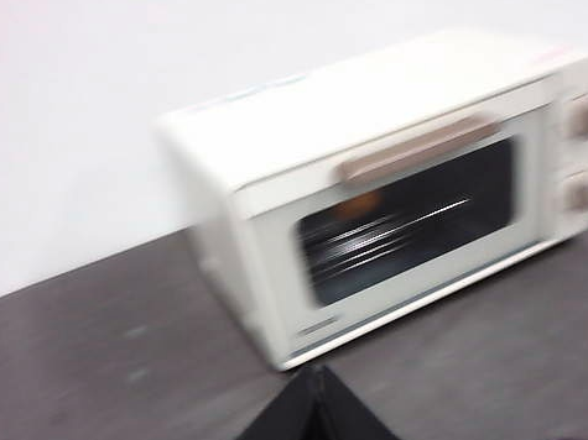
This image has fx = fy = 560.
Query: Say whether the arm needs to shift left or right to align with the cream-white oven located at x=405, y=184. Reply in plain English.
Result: Aligning the TCP with the cream-white oven located at x=405, y=184 requires a shift to the right.
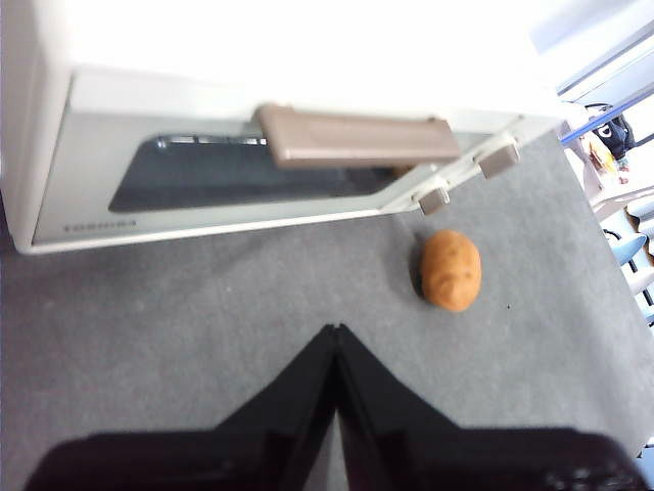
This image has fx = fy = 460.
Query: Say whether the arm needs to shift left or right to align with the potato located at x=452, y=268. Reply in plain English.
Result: Aligning the TCP with the potato located at x=452, y=268 requires a shift to the right.
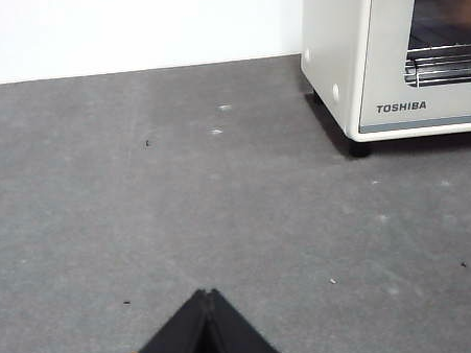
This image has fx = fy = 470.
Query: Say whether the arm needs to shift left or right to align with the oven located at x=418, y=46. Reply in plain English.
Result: Aligning the TCP with the oven located at x=418, y=46 requires a shift to the right.
